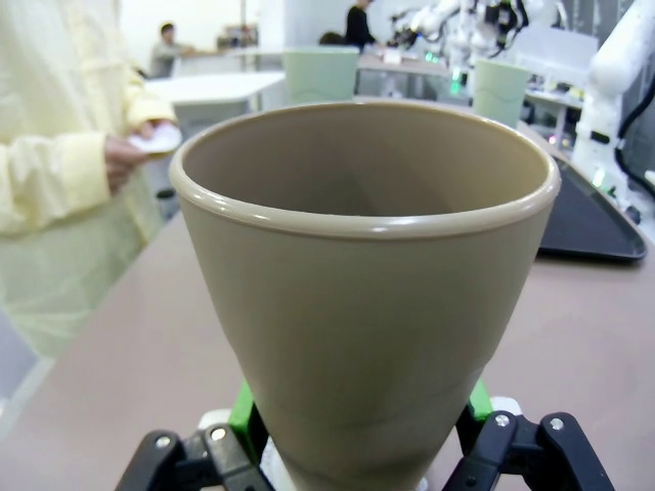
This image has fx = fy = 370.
### How far is the spot at (549,443) from where the picture was taken in centimeters? No need to be exact. Format: JSON
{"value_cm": 8}

### Which one is farther, camera-wise: the spot at (422,143) or the spot at (276,14)? Format: JSON
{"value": "spot at (276,14)"}

### Camera-wise, the spot at (268,331) or the spot at (447,116), which is closer? Format: JSON
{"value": "spot at (268,331)"}

### between the spot at (45,465) and the spot at (372,114) which is further from camera
Format: JSON
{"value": "spot at (45,465)"}

